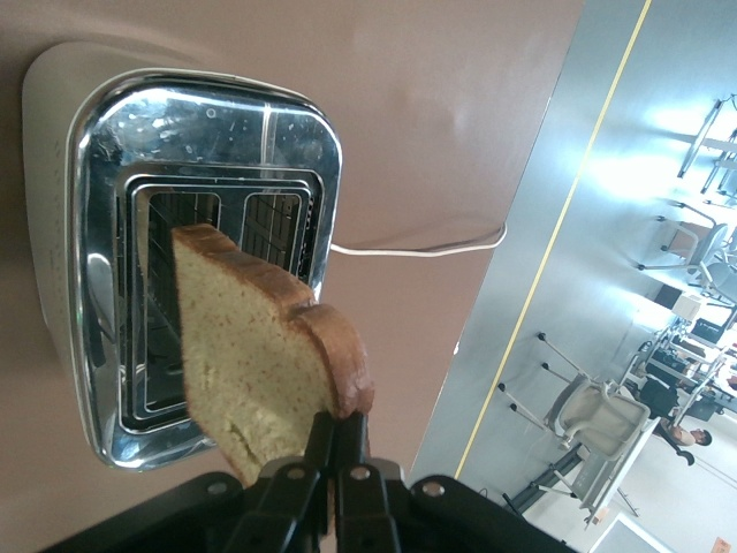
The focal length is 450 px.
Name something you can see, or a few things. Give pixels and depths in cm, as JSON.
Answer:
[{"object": "bread", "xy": [259, 356], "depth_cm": 17.8}]

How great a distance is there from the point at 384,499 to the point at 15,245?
37.4 cm

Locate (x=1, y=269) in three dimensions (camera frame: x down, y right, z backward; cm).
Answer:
(-0.7, -28.7, -34.3)

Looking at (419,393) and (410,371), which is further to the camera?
(419,393)

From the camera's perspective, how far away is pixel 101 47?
0.31m

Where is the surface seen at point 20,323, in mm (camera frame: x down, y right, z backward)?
(37, -292, -367)

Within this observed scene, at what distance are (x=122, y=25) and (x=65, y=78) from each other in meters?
0.13

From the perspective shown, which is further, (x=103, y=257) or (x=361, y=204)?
(x=361, y=204)

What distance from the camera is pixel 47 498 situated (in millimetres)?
452

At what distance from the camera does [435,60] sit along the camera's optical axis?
54.0cm

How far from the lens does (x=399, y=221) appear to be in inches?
24.52

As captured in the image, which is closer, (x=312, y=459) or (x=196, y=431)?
(x=312, y=459)

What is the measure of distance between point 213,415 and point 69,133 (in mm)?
147

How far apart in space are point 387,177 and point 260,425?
435 mm

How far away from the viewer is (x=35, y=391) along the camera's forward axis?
399 mm

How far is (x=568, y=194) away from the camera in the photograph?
110.85 inches

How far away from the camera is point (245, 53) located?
1.291 feet

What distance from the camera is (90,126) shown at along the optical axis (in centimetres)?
19.4
